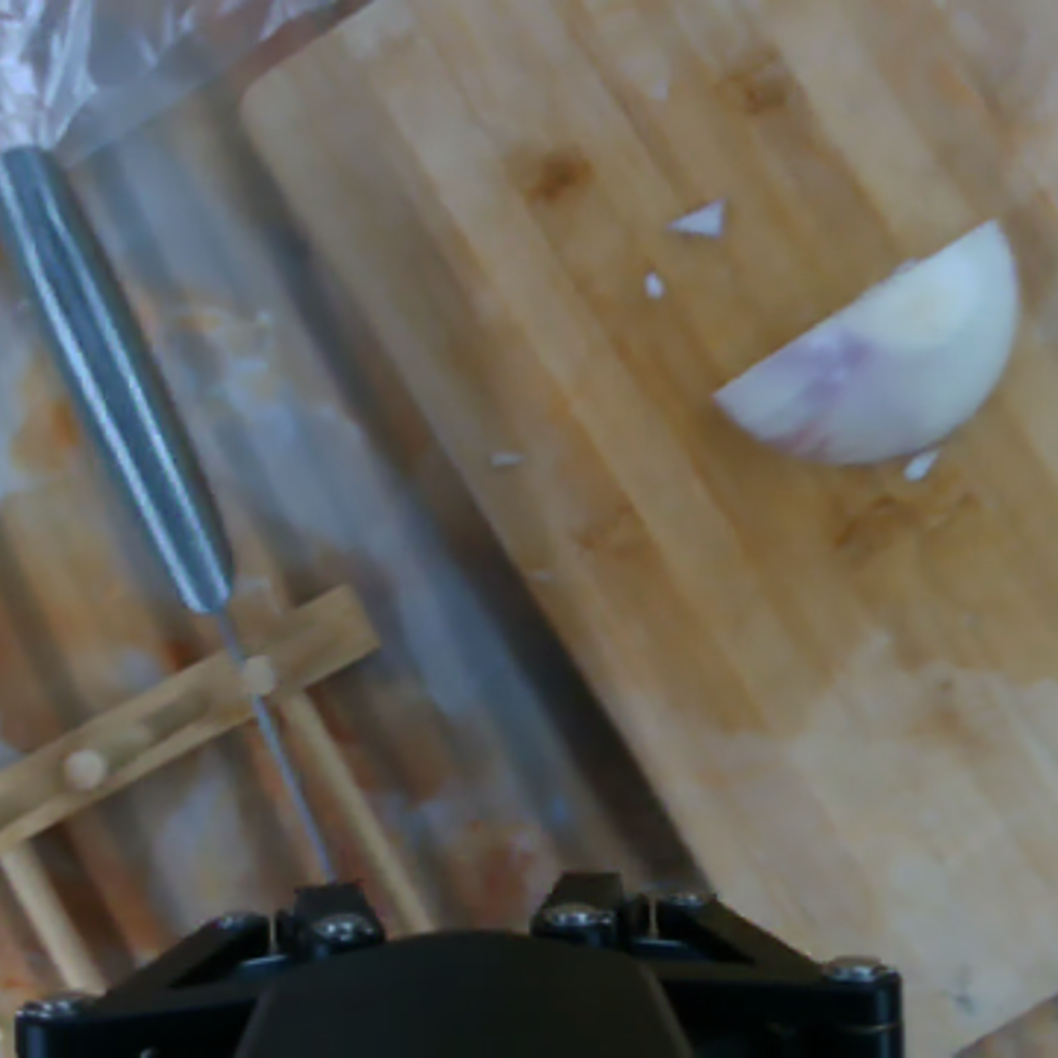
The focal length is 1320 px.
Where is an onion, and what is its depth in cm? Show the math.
Pixel: (874, 386)
Edge pixels: (780, 447), (1017, 289)
Size in pixels = √((1017 − 780)² + (447 − 289)²) = 285 px
Real size ≈ 7.3 cm
Depth = focal length × real size ÷ size in pixels = 1320 × 7.3 ÷ 285 = 33.8 cm
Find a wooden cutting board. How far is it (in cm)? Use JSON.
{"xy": [997, 689], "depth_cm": 37.2}
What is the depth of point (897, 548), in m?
0.372
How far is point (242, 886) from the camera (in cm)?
40.2
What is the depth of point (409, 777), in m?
0.399
